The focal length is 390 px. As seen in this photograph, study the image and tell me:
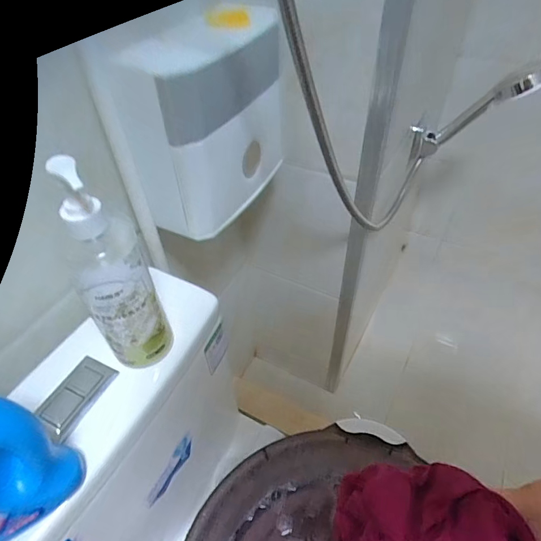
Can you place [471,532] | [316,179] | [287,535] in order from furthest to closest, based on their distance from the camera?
[316,179]
[287,535]
[471,532]

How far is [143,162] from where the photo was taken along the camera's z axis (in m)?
0.461

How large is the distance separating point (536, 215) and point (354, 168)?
2.166ft

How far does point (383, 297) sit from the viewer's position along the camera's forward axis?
1.693 metres

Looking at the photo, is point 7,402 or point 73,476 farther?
point 73,476

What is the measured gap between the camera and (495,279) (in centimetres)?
150.9

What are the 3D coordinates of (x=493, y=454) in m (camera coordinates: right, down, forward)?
(0.727, 0.599, 1.285)

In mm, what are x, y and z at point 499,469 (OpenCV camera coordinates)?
(738, 640, 1271)

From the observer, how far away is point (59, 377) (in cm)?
42.2

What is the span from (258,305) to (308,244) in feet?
0.898

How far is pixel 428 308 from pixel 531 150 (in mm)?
751

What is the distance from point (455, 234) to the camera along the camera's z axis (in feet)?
4.813

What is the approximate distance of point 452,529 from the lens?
1.000ft

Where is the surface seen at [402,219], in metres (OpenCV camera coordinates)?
(0.500, -0.192, 1.494)

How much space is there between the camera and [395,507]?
12.48 inches

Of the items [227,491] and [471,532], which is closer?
[471,532]

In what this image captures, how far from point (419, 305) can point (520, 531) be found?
1449 millimetres

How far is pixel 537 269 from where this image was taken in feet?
4.662

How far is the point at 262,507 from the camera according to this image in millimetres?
546

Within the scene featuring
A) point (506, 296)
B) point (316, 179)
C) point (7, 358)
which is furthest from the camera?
point (506, 296)

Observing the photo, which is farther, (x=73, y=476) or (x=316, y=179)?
(x=316, y=179)

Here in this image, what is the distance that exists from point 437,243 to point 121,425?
136.7cm

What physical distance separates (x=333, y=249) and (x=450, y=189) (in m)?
0.733
